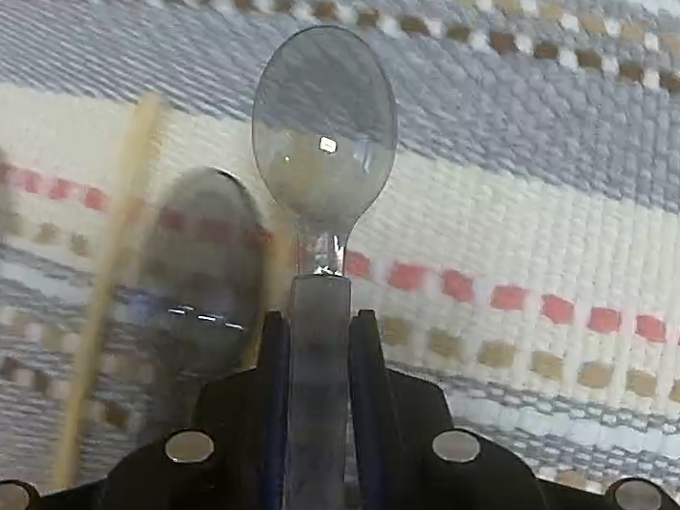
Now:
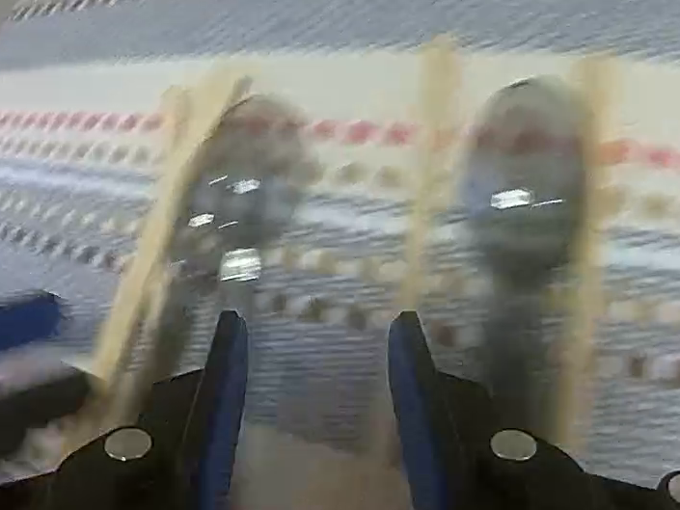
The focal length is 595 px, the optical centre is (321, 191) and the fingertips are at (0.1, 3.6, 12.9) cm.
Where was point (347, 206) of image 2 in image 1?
[40, 267]
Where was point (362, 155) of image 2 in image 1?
[58, 215]
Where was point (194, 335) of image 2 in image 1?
out of view
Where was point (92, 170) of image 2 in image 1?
out of view
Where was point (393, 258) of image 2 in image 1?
[72, 329]
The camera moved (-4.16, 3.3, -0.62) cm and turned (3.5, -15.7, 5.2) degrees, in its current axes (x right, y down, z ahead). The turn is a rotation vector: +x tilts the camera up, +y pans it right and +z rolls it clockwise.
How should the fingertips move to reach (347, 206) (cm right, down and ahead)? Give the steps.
Same point in image 1: (40, 267)
Lens distortion: too large to triangulate
Estimated depth ≈ 17.9 cm
Right of the camera = (x − centre x) × depth ÷ focal length = (347 − 321) × 17.9 ÷ 595 = 0.8 cm
Down from the camera = (y − centre y) × depth ÷ focal length = (206 − 191) × 17.9 ÷ 595 = 0.5 cm
From the fingertips = (right, down, depth) − fingertips = (0.8, 0.5, 17.9) − (0.1, 3.6, 12.9) = (0.7, -3.1, 5.0) cm
Is that point where the fingertips would close? no
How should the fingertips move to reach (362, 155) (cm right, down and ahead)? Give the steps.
Same point in image 1: (58, 215)
Lens distortion: too large to triangulate
Estimated depth ≈ 18.3 cm
Right of the camera = (x − centre x) × depth ÷ focal length = (362 − 321) × 18.3 ÷ 595 = 1.3 cm
Down from the camera = (y − centre y) × depth ÷ focal length = (155 − 191) × 18.3 ÷ 595 = -1.1 cm
From the fingertips = (right, down, depth) − fingertips = (1.3, -1.1, 18.3) − (0.1, 3.6, 12.9) = (1.2, -4.7, 5.4) cm
Is that point where the fingertips would close? no
